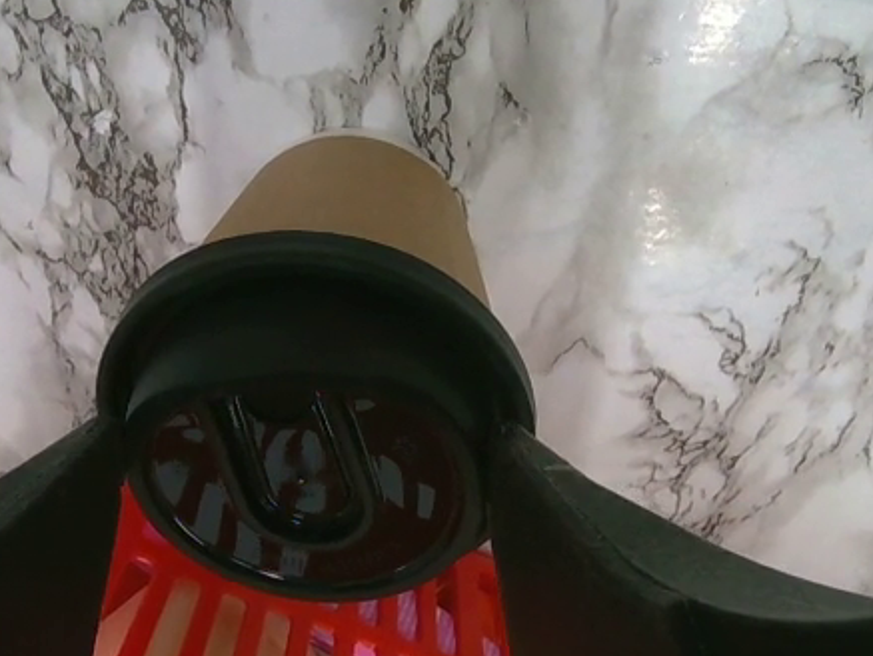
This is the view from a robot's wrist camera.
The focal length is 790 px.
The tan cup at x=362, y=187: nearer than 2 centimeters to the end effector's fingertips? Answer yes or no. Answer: no
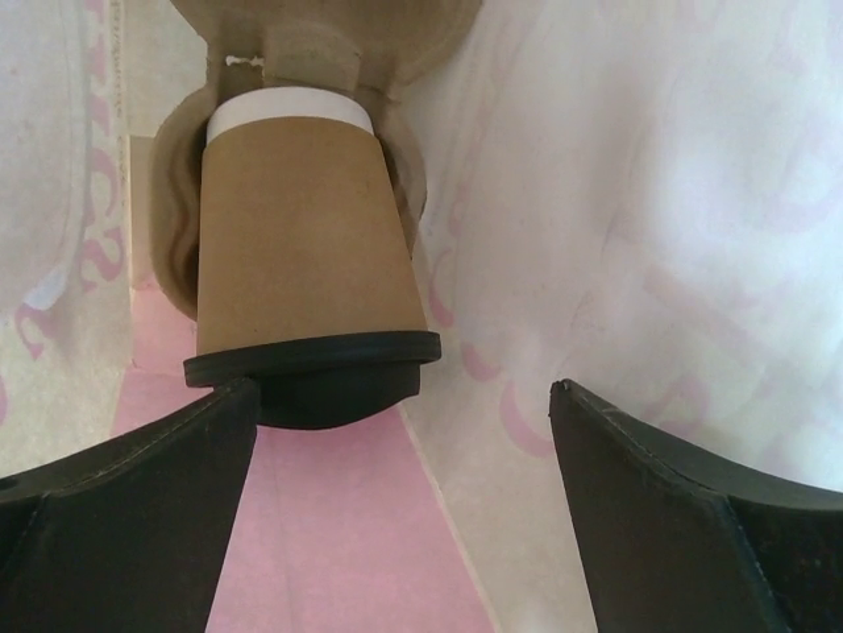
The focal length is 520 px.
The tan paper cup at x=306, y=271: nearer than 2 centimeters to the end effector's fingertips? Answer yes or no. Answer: no
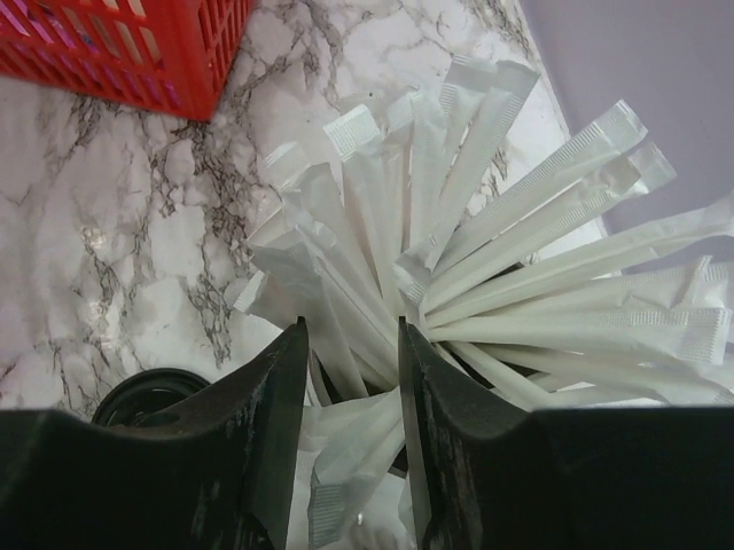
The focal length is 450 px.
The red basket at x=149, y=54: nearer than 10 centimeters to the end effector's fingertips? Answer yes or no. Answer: no
